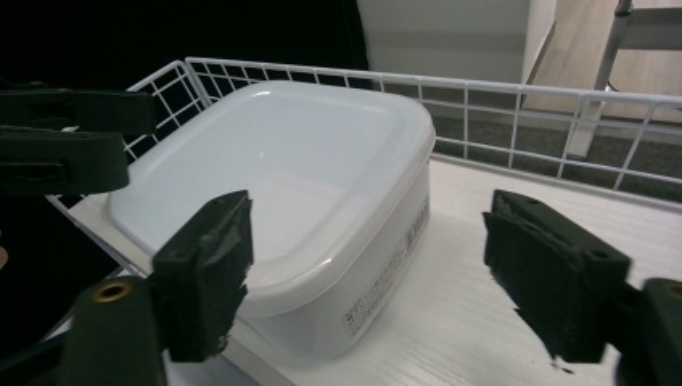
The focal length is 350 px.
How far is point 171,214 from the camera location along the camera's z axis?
0.451ft

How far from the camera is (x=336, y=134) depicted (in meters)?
0.151

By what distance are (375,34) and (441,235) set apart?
161.1 centimetres

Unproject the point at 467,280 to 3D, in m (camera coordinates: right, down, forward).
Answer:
(0.057, 0.039, 0.156)

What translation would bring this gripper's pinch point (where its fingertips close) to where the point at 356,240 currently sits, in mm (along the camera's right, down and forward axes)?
(-4, 6, -3)

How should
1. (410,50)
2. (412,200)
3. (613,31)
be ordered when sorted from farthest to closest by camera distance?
(410,50), (613,31), (412,200)

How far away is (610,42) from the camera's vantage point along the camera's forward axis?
45.59 inches

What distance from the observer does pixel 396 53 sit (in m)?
1.616

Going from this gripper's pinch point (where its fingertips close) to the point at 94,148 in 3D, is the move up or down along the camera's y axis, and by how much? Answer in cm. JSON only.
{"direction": "up", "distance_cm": 2.5}

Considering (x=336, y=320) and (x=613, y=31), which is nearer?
(x=336, y=320)

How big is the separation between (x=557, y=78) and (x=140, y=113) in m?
1.792

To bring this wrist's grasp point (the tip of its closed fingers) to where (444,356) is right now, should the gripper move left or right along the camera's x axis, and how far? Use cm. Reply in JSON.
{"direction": "right", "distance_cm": 3.2}

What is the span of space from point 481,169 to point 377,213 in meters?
0.112

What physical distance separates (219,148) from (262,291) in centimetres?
8.7

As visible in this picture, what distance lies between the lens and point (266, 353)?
151 millimetres

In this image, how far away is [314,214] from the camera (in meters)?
0.125

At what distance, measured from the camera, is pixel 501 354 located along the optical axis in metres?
0.132

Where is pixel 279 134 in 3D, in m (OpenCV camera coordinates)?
(-0.028, -0.027, 0.161)

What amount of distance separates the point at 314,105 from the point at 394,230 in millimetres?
75

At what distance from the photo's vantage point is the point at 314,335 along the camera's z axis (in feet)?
0.408

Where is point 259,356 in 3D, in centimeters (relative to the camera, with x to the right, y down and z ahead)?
(-3.5, 7.1, 15.1)

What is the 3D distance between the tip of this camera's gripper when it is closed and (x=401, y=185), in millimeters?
21

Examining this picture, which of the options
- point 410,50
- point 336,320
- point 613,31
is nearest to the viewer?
point 336,320

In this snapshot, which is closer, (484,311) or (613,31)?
(484,311)

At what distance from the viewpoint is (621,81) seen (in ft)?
4.591

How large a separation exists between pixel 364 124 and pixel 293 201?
0.047 meters

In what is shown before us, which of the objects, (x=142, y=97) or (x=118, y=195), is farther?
(x=142, y=97)
